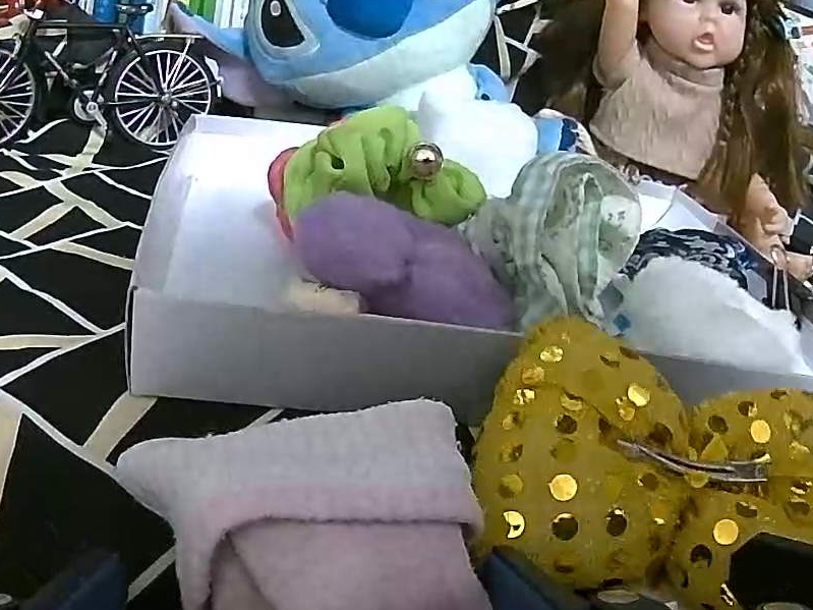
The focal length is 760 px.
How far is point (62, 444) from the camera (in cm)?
20.0
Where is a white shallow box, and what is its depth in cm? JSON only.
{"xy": [314, 356], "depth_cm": 21.7}
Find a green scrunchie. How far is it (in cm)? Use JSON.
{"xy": [386, 168], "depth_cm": 28.9}
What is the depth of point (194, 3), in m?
0.467
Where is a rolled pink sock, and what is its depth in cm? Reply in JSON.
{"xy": [335, 542], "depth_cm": 13.6}
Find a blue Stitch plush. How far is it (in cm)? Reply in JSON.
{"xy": [375, 10], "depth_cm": 36.5}
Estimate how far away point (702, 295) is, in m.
0.252
